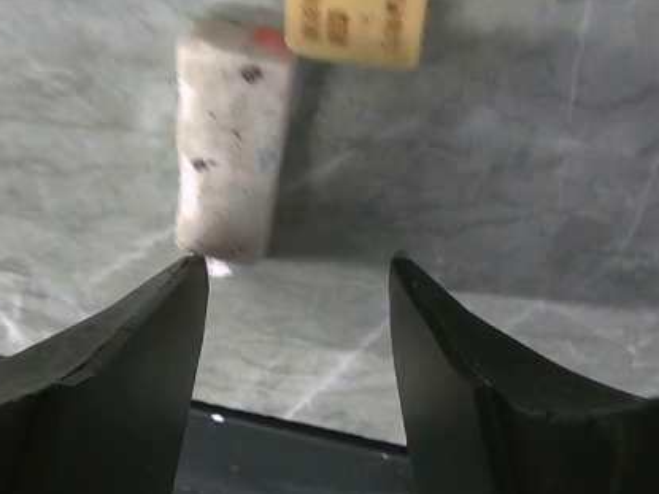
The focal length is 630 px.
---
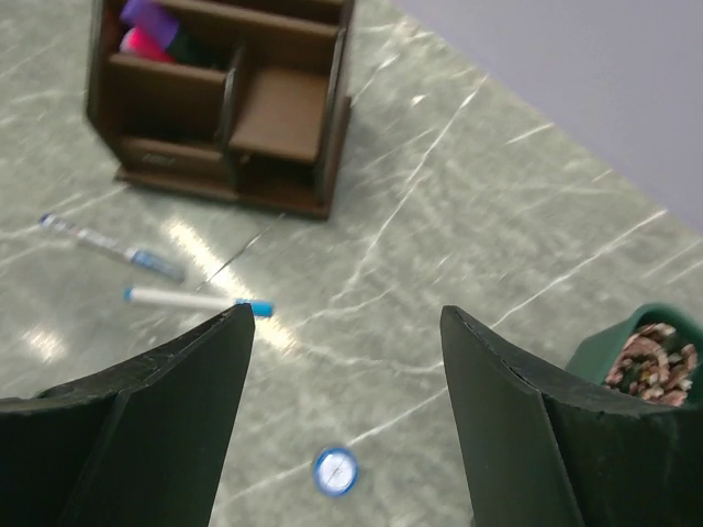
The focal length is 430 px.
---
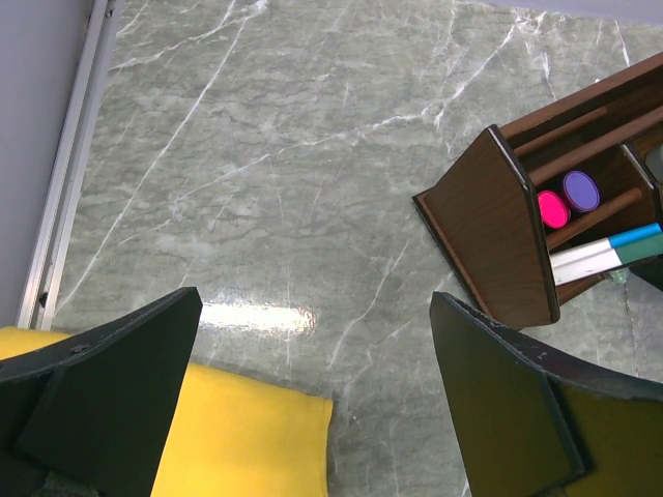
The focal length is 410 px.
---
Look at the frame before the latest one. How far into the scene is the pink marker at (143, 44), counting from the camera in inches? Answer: 12.8 in
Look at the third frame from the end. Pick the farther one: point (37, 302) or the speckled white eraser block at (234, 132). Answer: point (37, 302)
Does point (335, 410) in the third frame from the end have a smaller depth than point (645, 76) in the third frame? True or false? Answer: true
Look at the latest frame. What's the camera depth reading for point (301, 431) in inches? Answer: 11.4 in
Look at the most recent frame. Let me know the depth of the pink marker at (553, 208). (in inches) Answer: 10.3 in
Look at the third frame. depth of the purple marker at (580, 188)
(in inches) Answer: 9.5 in
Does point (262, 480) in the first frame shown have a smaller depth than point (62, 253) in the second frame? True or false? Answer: true
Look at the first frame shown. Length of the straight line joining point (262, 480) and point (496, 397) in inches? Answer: 7.9 in
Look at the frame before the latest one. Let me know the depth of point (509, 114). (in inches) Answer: 18.8 in
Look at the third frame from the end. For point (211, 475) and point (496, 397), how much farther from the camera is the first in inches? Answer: 7.4 in
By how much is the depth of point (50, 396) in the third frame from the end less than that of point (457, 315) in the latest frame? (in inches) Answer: 1.9 in
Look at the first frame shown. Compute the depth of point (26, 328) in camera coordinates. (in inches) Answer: 8.2 in
